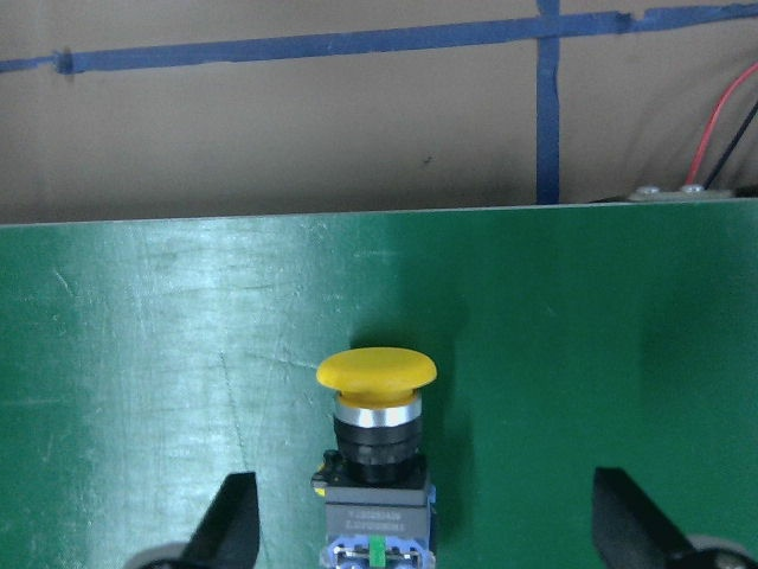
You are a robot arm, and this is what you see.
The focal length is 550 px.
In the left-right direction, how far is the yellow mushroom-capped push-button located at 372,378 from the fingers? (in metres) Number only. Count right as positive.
-0.015

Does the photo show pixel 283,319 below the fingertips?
no

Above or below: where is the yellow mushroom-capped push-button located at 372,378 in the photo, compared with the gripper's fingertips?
above

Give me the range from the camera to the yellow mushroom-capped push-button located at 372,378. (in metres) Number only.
0.179

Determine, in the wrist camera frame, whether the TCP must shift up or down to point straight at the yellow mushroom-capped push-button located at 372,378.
up

